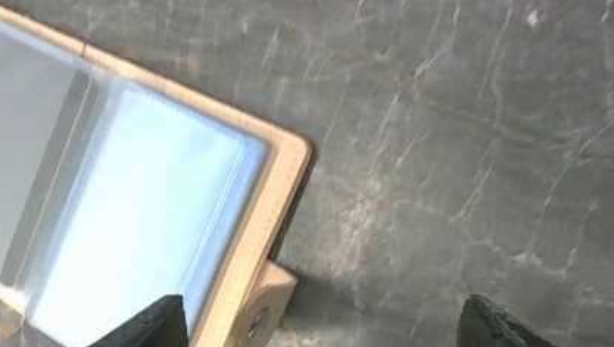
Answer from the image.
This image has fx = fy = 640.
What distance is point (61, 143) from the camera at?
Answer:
0.235m
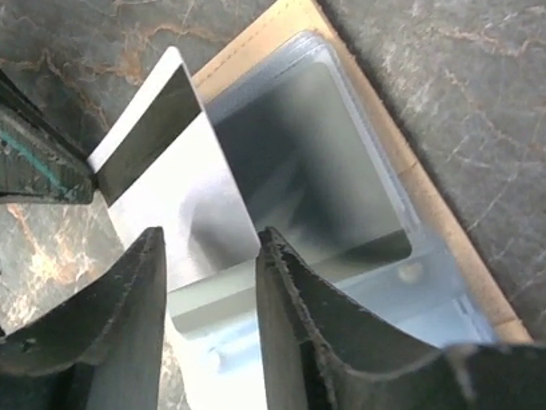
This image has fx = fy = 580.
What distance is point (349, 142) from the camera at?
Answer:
0.153m
